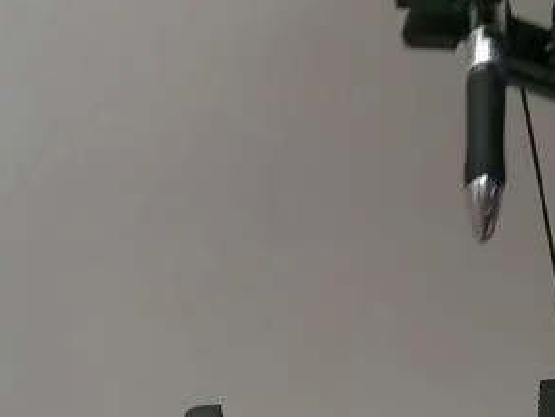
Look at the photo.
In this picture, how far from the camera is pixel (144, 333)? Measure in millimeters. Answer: Around 401 mm.
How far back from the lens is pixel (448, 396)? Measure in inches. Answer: That's 19.8 in.
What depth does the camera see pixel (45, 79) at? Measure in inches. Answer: Pixel (45, 79) sits about 14.4 in away.
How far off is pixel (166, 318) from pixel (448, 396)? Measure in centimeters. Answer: They're about 20.9 cm apart.
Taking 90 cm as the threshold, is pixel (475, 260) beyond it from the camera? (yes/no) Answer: No.
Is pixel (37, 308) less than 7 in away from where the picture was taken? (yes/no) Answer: No.
